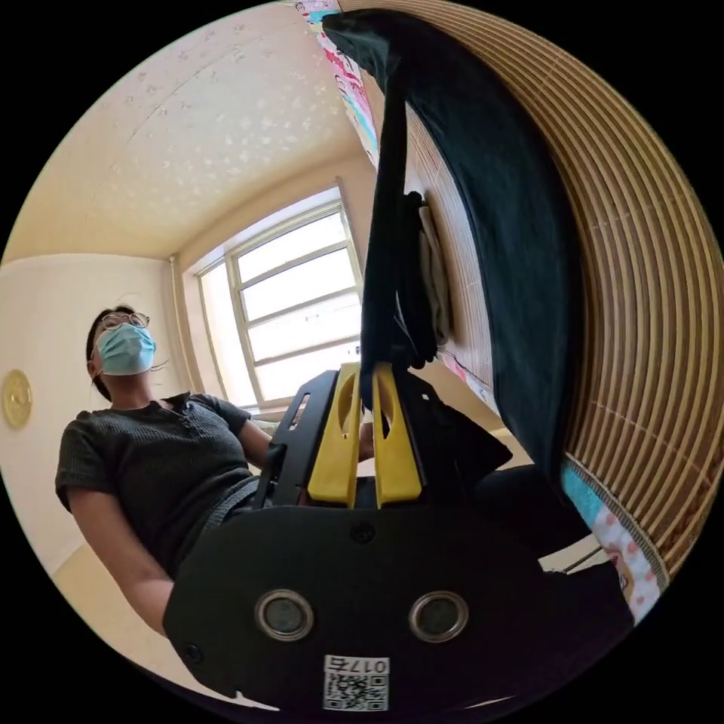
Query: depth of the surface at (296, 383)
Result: 2070mm
